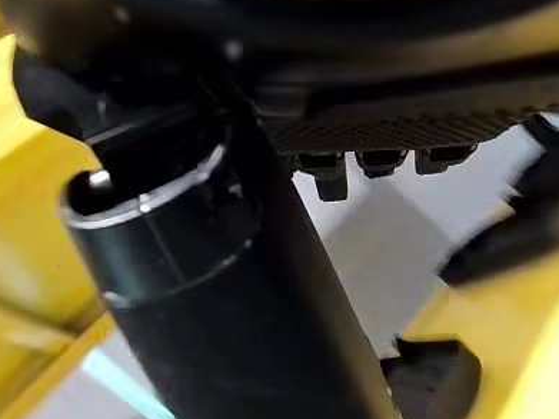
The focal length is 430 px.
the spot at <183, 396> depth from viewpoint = 6.2 cm.
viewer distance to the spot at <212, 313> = 5.8 cm.
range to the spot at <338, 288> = 6.9 cm.
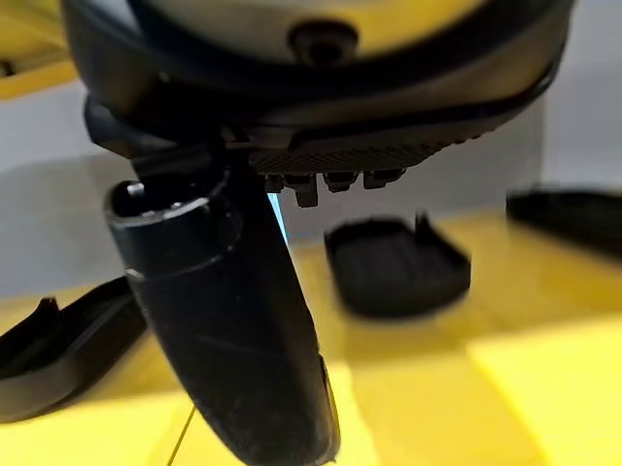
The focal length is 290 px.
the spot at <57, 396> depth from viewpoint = 26.7 cm.
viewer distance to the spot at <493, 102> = 5.5 cm.
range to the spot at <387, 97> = 4.9 cm.
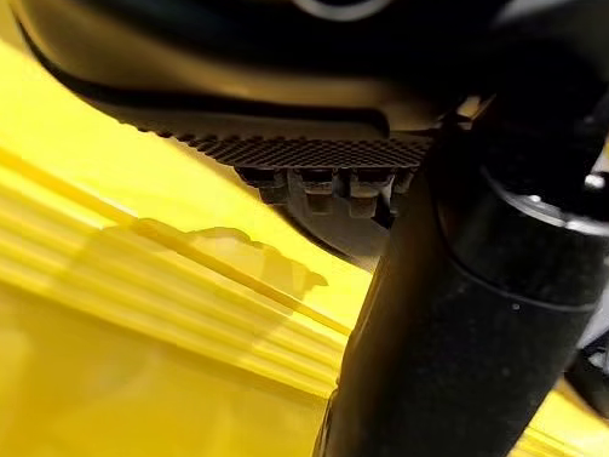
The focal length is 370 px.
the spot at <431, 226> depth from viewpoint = 6.5 cm.
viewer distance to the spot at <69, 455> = 13.9 cm.
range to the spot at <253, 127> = 7.3 cm.
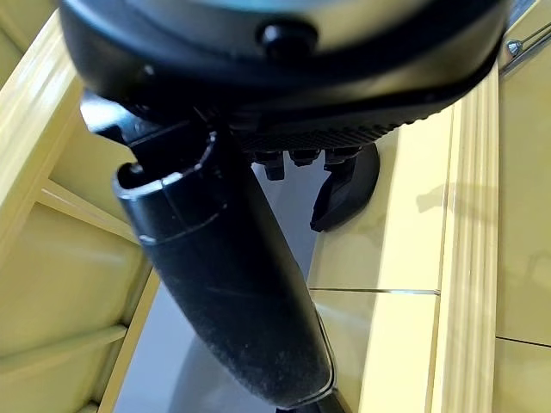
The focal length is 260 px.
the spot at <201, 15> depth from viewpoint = 4.0 cm.
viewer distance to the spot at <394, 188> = 36.8 cm.
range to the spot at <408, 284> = 27.6 cm.
